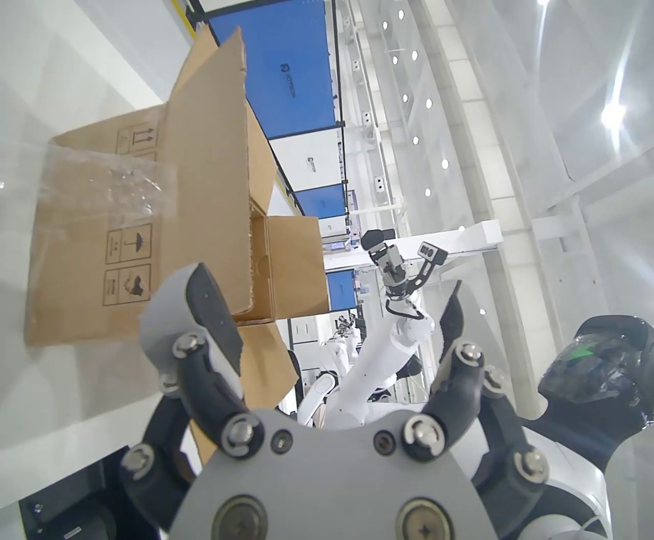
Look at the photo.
The spot at (x=555, y=282) — depth? (Unit: m) Number only. -> 4.22
Which object has the greater depth, the spot at (x=309, y=406) or the spot at (x=392, y=163)? -> spot at (x=392, y=163)
From the spot at (x=555, y=282), how far is the spot at (x=313, y=9)? (Unit: m) Number only. -> 5.33
Tell me if the spot at (x=303, y=112) is beyond 2 m from the camera. -> Yes.
